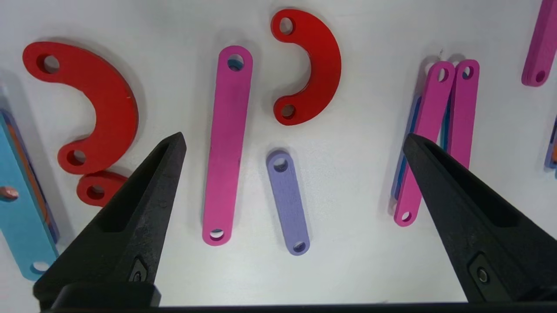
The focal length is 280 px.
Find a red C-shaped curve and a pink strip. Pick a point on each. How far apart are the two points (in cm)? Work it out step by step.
Red C-shaped curve: at (310, 35), depth ≈ 17.0 cm
Pink strip: at (233, 79), depth ≈ 16.3 cm
Offset in the image plane ≈ 5.4 cm
Depth offset = 17.0 − 16.3 = 0.7 cm
Total distance = √(offset in the image plane² + depth offset²) = √(5.4² + 0.7²) = 5.4 cm
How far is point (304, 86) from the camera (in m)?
0.18
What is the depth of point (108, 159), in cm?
16.1
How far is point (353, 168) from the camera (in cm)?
21.3
